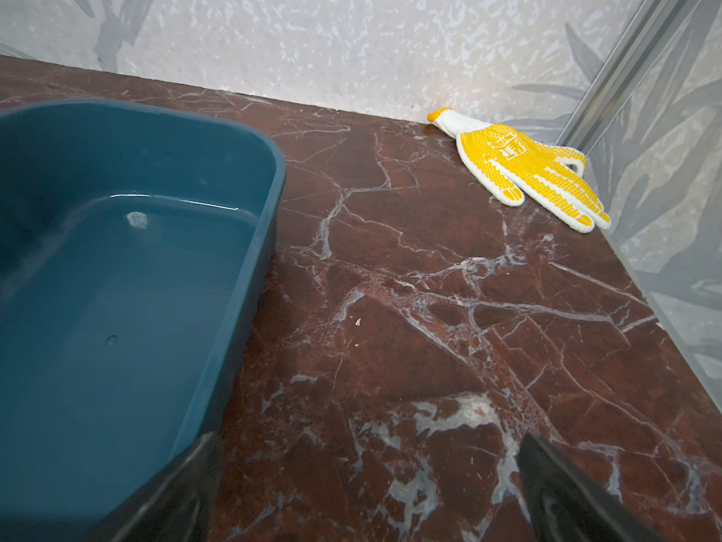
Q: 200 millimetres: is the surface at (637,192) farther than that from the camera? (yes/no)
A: yes
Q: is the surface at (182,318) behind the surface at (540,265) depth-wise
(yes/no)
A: no
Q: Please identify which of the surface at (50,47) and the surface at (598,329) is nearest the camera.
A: the surface at (598,329)
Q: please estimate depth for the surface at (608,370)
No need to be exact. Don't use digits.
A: two hundred eight millimetres
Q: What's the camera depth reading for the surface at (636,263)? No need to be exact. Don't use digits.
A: three hundred forty-five millimetres
